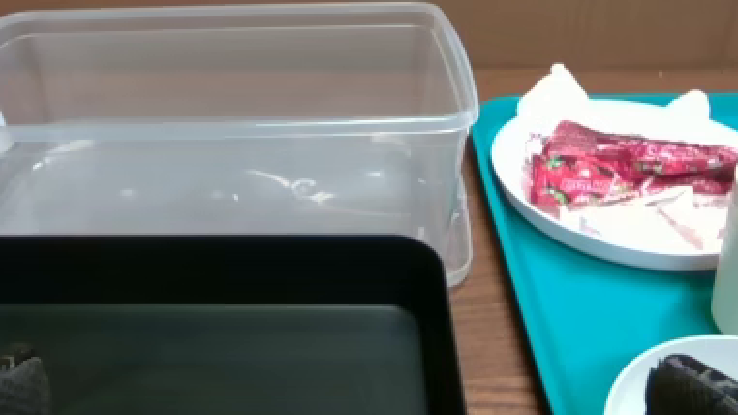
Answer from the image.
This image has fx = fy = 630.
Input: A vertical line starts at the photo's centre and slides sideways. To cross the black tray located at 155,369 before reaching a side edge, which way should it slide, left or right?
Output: left
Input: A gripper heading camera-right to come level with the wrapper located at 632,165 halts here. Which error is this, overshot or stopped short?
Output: stopped short
